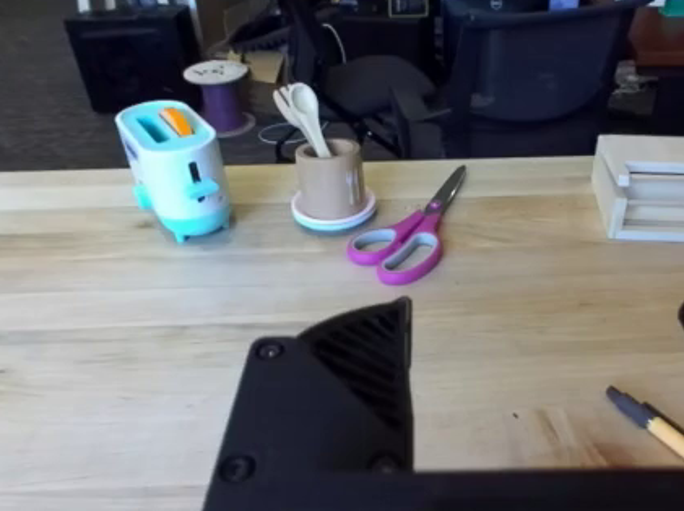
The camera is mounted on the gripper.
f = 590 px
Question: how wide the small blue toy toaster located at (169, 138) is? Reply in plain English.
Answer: The small blue toy toaster located at (169, 138) is approximately 0.070 metres in width.

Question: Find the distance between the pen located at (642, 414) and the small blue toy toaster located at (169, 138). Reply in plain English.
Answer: The distance separating the pen located at (642, 414) and the small blue toy toaster located at (169, 138) is roughly 0.415 metres.

